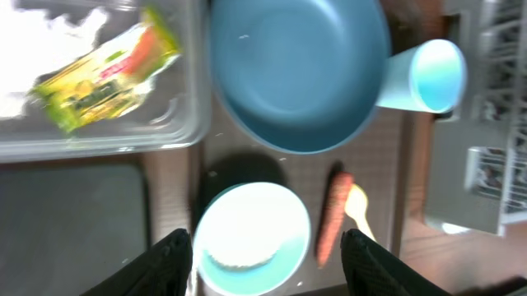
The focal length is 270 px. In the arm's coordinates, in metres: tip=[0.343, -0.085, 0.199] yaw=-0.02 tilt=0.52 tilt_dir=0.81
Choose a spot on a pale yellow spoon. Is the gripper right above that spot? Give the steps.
Pale yellow spoon: pixel (357, 197)
Where the gripper would land: (195, 164)
Error right in the picture ≈ 0.208 m
Error up in the picture ≈ -0.052 m
Picture right, in the arm's axes = (cos(yaw), sin(yaw)) = (cos(-0.02), sin(-0.02)) = (1.000, -0.020)
Picture up, in the arm's axes = (-sin(yaw), cos(yaw)) = (0.020, 1.000)
Move = error right × picture right + error up × picture up = 0.208 × (1.000, -0.020) + (-0.052) × (0.020, 1.000) = (0.207, -0.056) m
Target = tip + move = (0.343, -0.085) + (0.207, -0.056) = (0.550, -0.141) m
Length of the move = √(0.207² + (-0.056)²) = 0.214 m
Lined up (within 0.02 m)? 0.214 ≥ 0.02, so no
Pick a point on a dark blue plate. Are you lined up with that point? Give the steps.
Dark blue plate: pixel (300, 49)
Where the gripper would land: (195, 164)
Error right in the picture ≈ 0.120 m
Error up in the picture ≈ 0.130 m
Picture right, in the arm's axes = (cos(yaw), sin(yaw)) = (cos(-0.02), sin(-0.02)) = (1.000, -0.020)
Picture up, in the arm's axes = (-sin(yaw), cos(yaw)) = (0.020, 1.000)
Move = error right × picture right + error up × picture up = 0.120 × (1.000, -0.020) + 0.130 × (0.020, 1.000) = (0.123, 0.128) m
Target = tip + move = (0.343, -0.085) + (0.123, 0.128) = (0.466, 0.043) m
Length of the move = √(0.123² + 0.128²) = 0.178 m
Lined up (within 0.02 m)? 0.178 ≥ 0.02, so no
